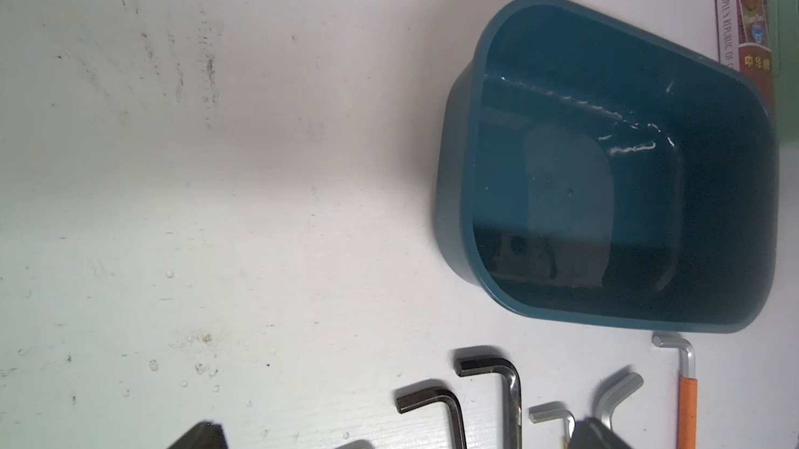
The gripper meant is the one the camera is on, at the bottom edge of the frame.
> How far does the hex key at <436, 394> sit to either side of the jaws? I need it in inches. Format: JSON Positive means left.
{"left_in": -0.9}
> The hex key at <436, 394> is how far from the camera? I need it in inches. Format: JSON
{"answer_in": 9.1}
